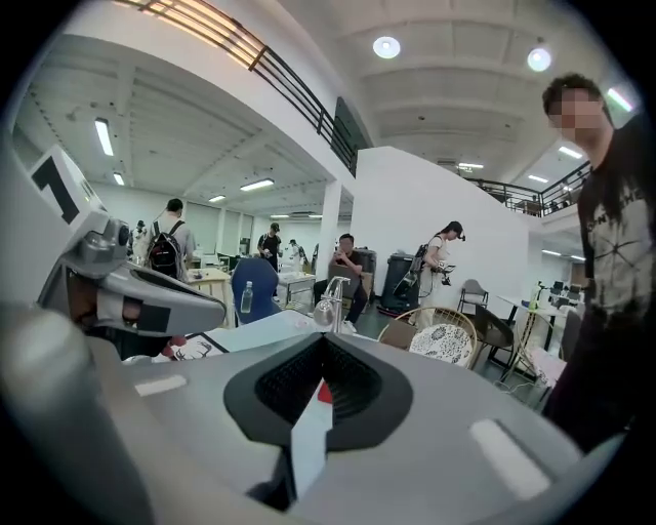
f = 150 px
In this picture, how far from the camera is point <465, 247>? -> Point <465, 247> sits about 2306 mm away.
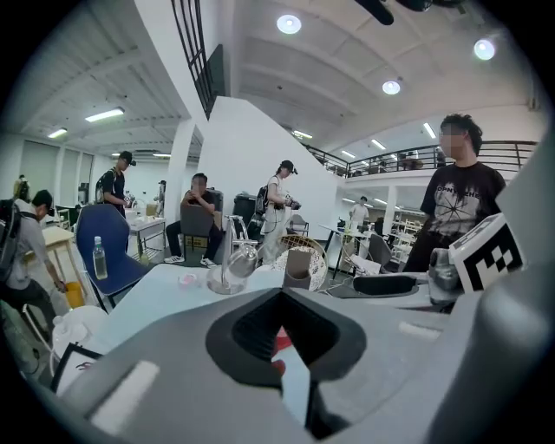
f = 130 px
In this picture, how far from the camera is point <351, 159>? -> Point <351, 159> sits about 6038 mm away.
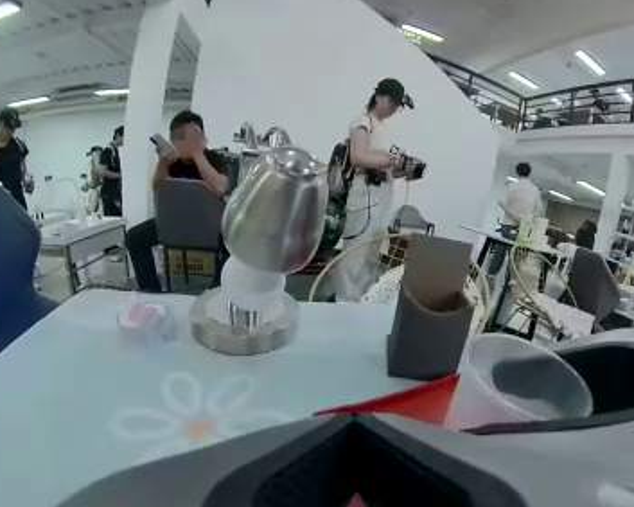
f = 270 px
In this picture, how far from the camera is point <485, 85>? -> Point <485, 85> sits about 4121 mm away.
